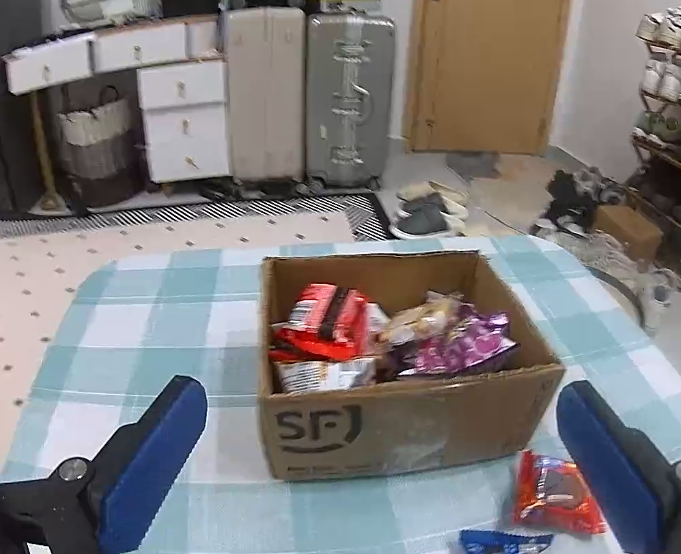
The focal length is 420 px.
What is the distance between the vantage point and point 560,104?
2.221 metres

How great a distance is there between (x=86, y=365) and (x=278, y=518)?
0.263 meters

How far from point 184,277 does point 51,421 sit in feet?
0.842

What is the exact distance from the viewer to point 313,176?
1.745 metres

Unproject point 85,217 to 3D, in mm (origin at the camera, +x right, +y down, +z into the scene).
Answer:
(-1145, -247, 1617)

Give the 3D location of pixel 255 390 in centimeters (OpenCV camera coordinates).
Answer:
(-8.1, 10.5, 37.7)

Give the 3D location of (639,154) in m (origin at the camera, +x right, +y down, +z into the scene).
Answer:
(1.333, -0.541, 1.479)

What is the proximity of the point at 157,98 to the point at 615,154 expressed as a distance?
7.399 feet

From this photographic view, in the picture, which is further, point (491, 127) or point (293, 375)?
point (491, 127)

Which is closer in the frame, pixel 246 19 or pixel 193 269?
pixel 193 269

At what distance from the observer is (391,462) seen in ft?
0.939

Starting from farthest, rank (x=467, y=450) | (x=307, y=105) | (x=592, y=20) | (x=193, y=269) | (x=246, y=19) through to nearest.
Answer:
1. (x=592, y=20)
2. (x=307, y=105)
3. (x=246, y=19)
4. (x=193, y=269)
5. (x=467, y=450)

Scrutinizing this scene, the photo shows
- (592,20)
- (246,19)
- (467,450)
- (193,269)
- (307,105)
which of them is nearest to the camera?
(467,450)

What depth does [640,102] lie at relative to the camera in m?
1.584

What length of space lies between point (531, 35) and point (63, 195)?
267.6 cm

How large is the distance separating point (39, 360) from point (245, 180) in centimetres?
110.3

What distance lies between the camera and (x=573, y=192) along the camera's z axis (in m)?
1.663

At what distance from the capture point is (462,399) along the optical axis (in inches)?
9.85

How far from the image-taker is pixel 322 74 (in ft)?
4.896

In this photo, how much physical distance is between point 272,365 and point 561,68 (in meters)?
2.631

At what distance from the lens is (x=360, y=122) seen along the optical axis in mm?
1606

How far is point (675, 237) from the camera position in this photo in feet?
4.198

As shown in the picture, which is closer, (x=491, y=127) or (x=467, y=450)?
(x=467, y=450)
